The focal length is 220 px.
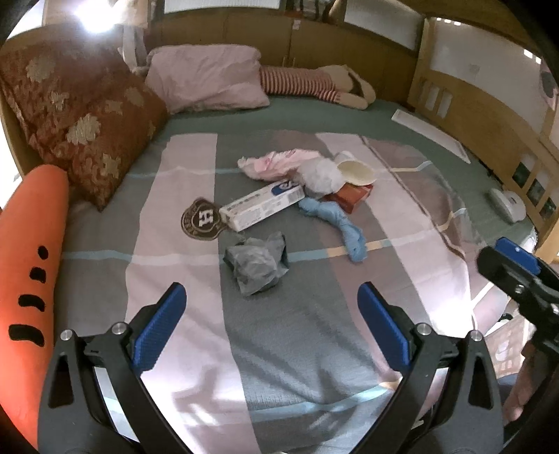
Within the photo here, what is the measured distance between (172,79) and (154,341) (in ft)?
2.718

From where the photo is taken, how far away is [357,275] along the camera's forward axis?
271mm

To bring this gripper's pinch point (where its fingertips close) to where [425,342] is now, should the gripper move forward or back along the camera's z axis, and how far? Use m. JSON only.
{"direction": "back", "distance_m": 0.076}

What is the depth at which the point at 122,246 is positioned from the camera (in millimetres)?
263

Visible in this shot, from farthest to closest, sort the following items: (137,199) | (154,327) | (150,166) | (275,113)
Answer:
(275,113), (150,166), (137,199), (154,327)

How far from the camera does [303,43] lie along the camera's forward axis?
94.2 cm

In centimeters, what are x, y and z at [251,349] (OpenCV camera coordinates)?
(-2.1, 12.9, 19.8)

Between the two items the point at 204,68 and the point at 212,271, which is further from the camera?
the point at 204,68

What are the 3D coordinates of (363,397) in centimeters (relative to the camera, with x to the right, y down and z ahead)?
(9.9, 18.3, 15.8)

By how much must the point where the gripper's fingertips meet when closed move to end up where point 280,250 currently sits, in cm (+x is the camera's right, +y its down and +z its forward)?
(1.0, -0.7, 11.2)

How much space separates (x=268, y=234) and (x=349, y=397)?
0.240 m

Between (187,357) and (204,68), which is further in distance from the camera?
(204,68)

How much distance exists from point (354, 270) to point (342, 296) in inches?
1.78

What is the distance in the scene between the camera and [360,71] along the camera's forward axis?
1.104m

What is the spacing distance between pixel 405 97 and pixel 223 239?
1844mm

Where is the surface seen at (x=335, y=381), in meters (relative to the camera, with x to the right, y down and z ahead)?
(0.068, 0.165, 0.175)

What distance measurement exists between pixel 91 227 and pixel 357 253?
43.7 cm

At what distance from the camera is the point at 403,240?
323 millimetres

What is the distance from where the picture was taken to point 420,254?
0.303 m

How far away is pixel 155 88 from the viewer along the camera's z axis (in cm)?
56.5

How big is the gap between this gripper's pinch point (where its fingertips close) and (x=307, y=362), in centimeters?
13.1

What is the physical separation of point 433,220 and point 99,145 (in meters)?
0.689

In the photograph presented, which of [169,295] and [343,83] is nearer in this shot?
[169,295]

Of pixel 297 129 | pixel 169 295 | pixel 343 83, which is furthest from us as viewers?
pixel 343 83

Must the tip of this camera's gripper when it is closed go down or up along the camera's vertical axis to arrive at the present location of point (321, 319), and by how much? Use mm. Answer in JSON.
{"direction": "down", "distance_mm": 73}

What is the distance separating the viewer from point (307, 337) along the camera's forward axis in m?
0.210

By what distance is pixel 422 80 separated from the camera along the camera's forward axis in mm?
1067
